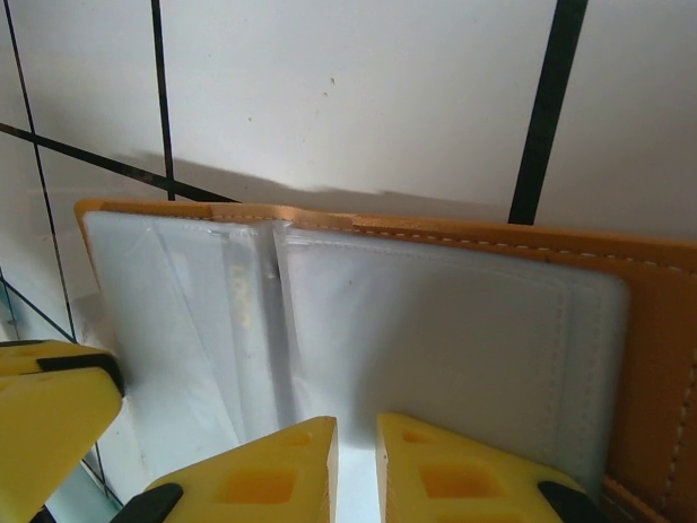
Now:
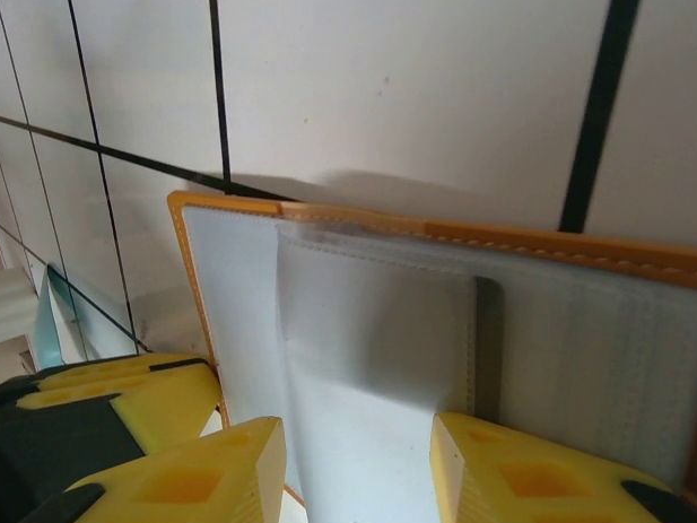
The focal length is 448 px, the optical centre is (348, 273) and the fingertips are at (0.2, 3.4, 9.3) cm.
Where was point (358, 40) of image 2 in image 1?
[303, 36]
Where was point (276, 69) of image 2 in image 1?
[219, 63]
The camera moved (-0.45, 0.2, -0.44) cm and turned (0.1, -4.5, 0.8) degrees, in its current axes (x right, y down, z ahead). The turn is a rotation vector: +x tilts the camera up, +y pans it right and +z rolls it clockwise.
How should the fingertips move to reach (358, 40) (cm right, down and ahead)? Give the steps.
In image 1: (303, 36)
Lens distortion: small
With the camera's turn undone = (303, 36) rotated by (-0.1, 4.5, -0.8) degrees = (335, 39)
Shift in x = 335 - 358 = -23 px
Pixels from centre = 335 - 348 = -13 px
Depth = (focal length * move right - pixels from centre * move ahead) / shift = (448 * (-0.45) - (-13) * (-0.44)) / (-23) = (-201.6 - 5.72) / (-23) = -207.32 / (-23) = 9.0 cm
Right of the camera = (x - centre x) * depth / focal length = (358 - 348) * 9.0 / 448 = 0.2 cm
Down from the camera = (y - centre y) * depth / focal length = (40 - 273) * 9.0 / 448 = -4.7 cm
From the fingertips = (right, down, depth) - fingertips = (0.2, -4.7, 9.0) - (0.2, 3.4, 9.3) = (0.0, -8.1, -0.3) cm
Would the fingertips close on that exact spot? no
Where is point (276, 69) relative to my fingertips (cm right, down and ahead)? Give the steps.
In image 1: (219, 63)
Lens distortion: small
With the camera's turn undone = (219, 63) rotated by (-0.1, 4.5, -0.8) degrees = (254, 70)
Shift in x = 254 - 276 = -22 px
Pixels from centre = 254 - 348 = -94 px
Depth = (focal length * move right - pixels from centre * move ahead) / shift = (448 * (-0.45) - (-94) * (-0.44)) / (-22) = (-201.6 - 41.36) / (-22) = -242.96 / (-22) = 11.0 cm
Right of the camera = (x - centre x) * depth / focal length = (276 - 348) * 11.0 / 448 = -1.8 cm
Down from the camera = (y - centre y) * depth / focal length = (69 - 273) * 11.0 / 448 = -5.0 cm
From the fingertips = (right, down, depth) - fingertips = (-1.8, -5.0, 11.0) - (0.2, 3.4, 9.3) = (-2.0, -8.4, 1.7) cm
Would the fingertips close on that exact spot? no
